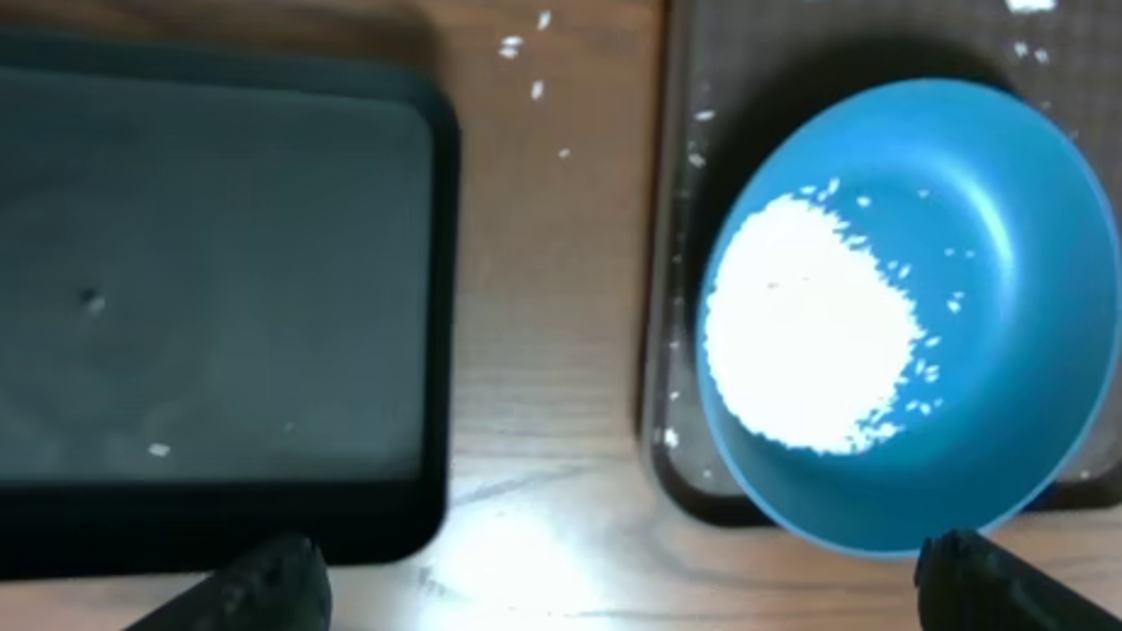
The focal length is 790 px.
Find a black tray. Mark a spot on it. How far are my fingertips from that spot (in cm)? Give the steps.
Where the fingertips would meet: pixel (610, 577), depth: about 9.5 cm
Black tray: pixel (142, 220), depth: about 29.2 cm
Forward = object depth - fingertip depth = 29.2 - 9.5 = 19.7 cm
Right of the fingertips: about -17.6 cm
Down from the fingertips: about -6.2 cm
Straight-line distance = sqrt(forward^2 + right^2 + down^2) = sqrt(19.7^2 + (-17.6)^2 + (-6.2)^2) = 27.1 cm
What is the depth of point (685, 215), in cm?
34.3
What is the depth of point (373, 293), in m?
0.317
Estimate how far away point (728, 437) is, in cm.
33.3
